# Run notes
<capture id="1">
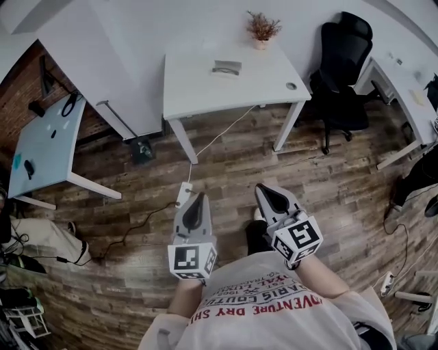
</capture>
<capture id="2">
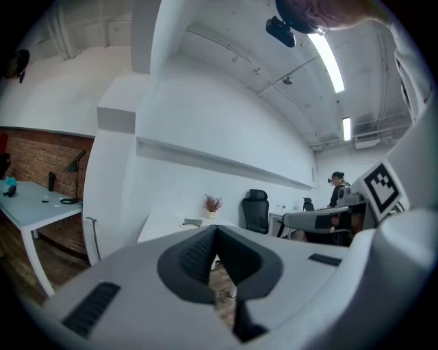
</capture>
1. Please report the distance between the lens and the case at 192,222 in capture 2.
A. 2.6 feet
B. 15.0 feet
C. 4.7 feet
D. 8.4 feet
A
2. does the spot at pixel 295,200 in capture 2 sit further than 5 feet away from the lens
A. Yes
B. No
A
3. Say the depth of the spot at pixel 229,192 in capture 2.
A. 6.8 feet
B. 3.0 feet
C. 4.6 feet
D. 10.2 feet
C
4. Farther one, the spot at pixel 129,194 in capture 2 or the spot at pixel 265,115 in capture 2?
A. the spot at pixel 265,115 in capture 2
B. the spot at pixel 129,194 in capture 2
A
